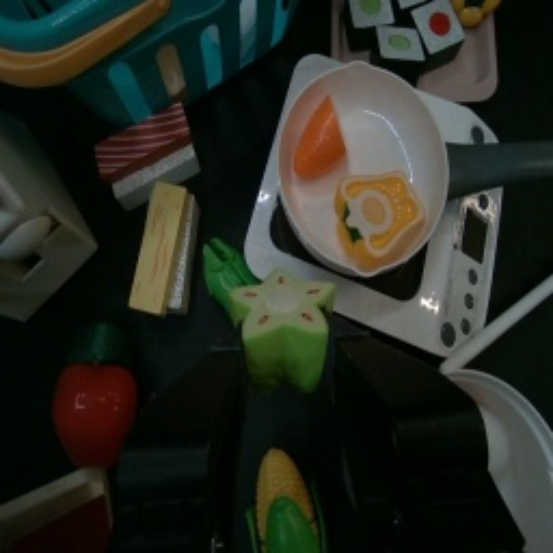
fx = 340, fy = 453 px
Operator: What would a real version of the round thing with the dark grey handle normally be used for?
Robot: Frying or cooking food
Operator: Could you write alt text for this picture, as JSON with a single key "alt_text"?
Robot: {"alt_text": "Toy food and cookware spread on a dark surface, with a star-shaped green fruit piece near the gripper."}
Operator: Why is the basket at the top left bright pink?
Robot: The basket isn't pink; it's teal, with an orange handle.
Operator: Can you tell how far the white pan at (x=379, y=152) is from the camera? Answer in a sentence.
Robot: In camera coordinates, the white pan at (x=379, y=152) has a depth of 0.297 m.
